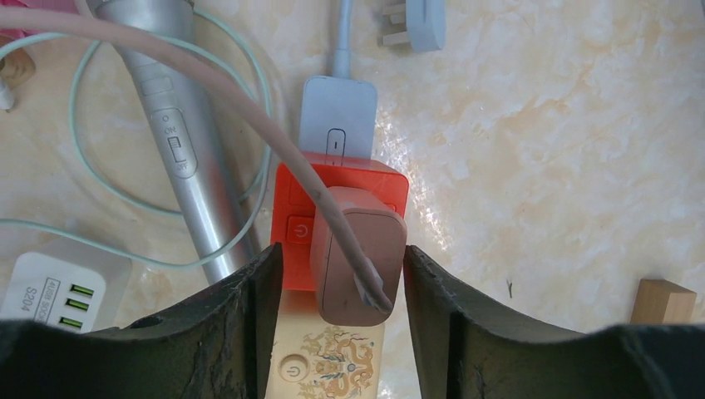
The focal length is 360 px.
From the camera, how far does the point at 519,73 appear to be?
247 millimetres

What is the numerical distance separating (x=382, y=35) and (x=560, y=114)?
140 millimetres

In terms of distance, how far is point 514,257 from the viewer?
0.899 ft

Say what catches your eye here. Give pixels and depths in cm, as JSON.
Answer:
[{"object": "pink plug", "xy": [382, 241], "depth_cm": 11.8}, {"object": "red cube socket", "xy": [292, 195], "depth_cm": 15.5}, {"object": "silver microphone", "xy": [187, 158], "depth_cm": 19.7}, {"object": "beige cube", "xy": [332, 366], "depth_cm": 17.5}]

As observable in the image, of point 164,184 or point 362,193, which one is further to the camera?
point 164,184

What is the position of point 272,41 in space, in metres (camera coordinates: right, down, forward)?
(-0.050, -0.100, 0.223)

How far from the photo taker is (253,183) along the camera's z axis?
23.8 centimetres

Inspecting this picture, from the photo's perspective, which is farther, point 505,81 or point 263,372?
point 505,81

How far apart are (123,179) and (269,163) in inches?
3.66

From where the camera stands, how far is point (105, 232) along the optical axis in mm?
232

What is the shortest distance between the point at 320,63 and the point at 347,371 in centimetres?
18.1

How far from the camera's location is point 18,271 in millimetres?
201

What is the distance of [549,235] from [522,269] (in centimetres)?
3.3

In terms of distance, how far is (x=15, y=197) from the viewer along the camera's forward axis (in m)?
0.221

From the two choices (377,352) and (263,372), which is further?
(377,352)

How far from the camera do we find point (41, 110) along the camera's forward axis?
21.4cm

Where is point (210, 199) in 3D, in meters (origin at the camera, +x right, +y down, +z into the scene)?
(-0.082, -0.001, 0.206)

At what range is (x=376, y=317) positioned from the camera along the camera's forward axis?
0.408 feet
